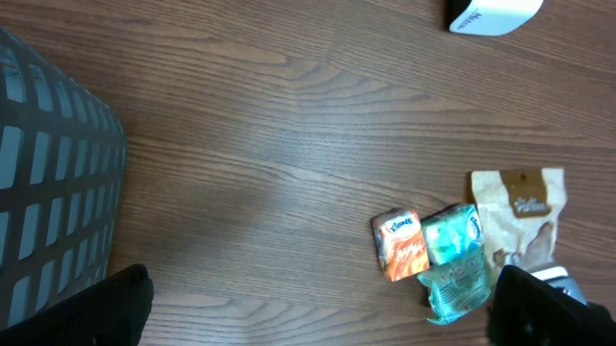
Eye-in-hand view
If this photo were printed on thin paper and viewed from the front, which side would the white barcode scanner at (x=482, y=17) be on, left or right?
Right

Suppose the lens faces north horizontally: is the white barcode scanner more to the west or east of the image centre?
East

